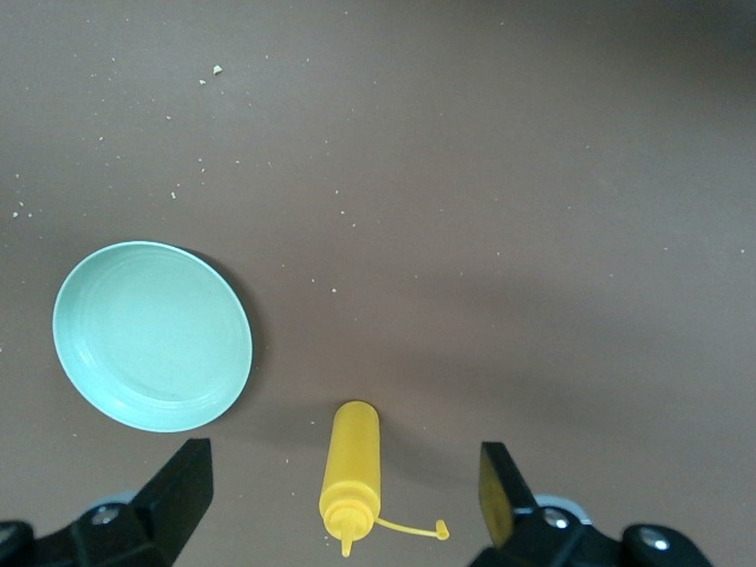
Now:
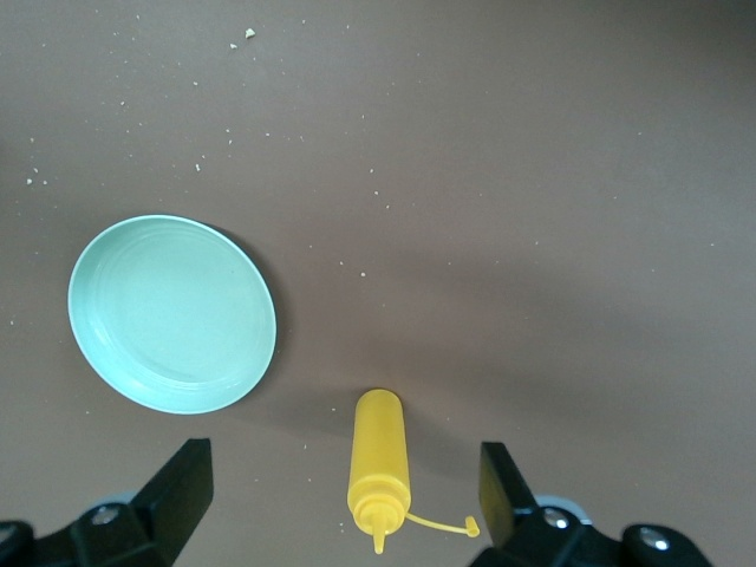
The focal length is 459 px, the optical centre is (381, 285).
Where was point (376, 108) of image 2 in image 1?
[338, 133]
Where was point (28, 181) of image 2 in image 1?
[14, 214]
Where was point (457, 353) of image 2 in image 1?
[429, 363]
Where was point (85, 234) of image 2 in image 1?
[69, 262]
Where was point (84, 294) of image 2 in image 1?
[68, 319]
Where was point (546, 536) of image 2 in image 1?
on the gripper
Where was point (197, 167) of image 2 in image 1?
[173, 195]
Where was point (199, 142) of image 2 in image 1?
[173, 171]
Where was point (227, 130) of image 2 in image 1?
[199, 159]
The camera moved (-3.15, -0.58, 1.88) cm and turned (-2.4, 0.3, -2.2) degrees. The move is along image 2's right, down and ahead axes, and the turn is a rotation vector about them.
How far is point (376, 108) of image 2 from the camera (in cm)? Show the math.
In image 1: (338, 133)
Lens distortion: small
Corrected for the turn = (338, 133) rotated by (2.4, -0.3, 2.2) degrees = (341, 110)
Disparity in x = 341 - 376 = -35 px
Pixels from centre = 341 - 381 = -40 px
Depth = (focal length × move right - pixels from centre × move ahead) / disparity = (459 × (-3.15) - (-40) × 1.88) / (-35) = (-1445.85 - (-75.2)) / (-35) = -1370.65 / (-35) = 39.2 cm
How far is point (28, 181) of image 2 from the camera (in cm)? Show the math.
In image 1: (14, 214)
Lens distortion: small
Corrected for the turn = (14, 214) rotated by (2.4, -0.3, 2.2) degrees = (10, 180)
Disparity in x = 10 - 28 = -18 px
Pixels from centre = 10 - 381 = -371 px
Depth = (focal length × move right - pixels from centre × move ahead) / disparity = (459 × (-3.15) - (-371) × 1.88) / (-18) = (-1445.85 - (-697.48)) / (-18) = -748.37 / (-18) = 41.6 cm
